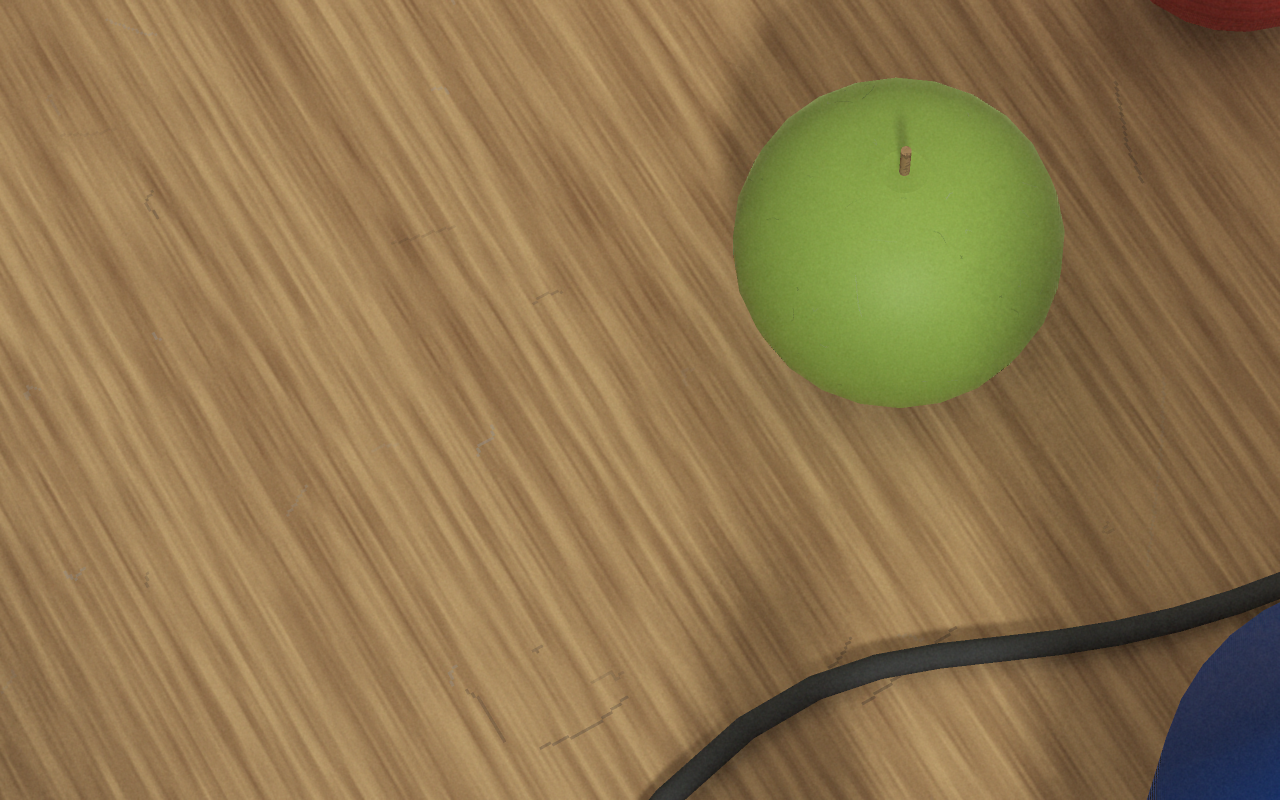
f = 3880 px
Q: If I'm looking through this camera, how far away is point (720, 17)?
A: About 39.8 inches.
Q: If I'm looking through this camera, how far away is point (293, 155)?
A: About 39.3 inches.
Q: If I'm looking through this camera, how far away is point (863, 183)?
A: About 35.8 inches.
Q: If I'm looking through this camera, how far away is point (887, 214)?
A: About 35.6 inches.
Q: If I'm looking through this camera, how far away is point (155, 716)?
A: About 36.8 inches.
